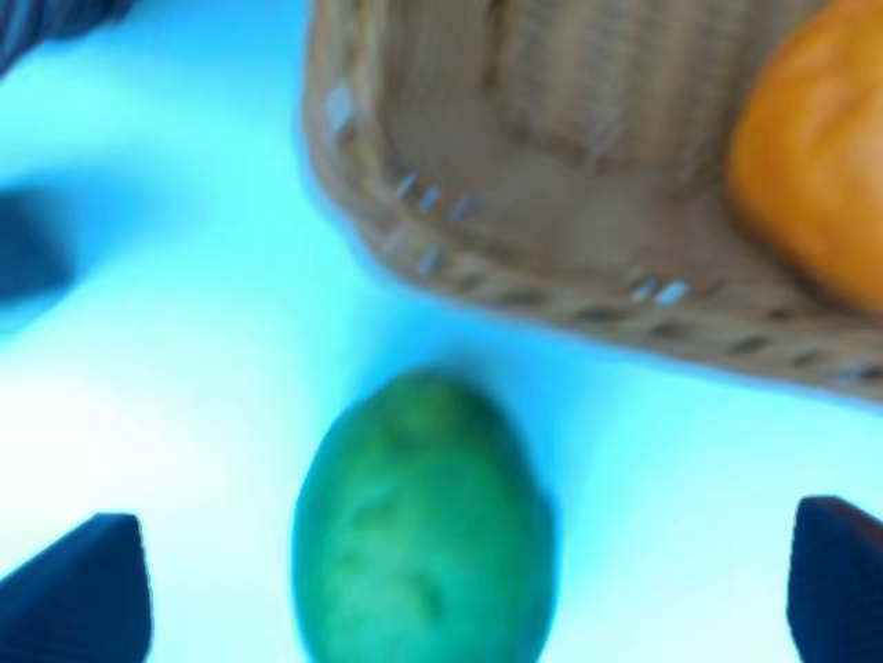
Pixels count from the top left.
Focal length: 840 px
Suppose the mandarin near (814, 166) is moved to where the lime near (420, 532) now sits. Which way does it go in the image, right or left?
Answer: left
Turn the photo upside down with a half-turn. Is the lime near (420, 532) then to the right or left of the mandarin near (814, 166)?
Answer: right
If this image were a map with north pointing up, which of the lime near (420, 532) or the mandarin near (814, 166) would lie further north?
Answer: the mandarin
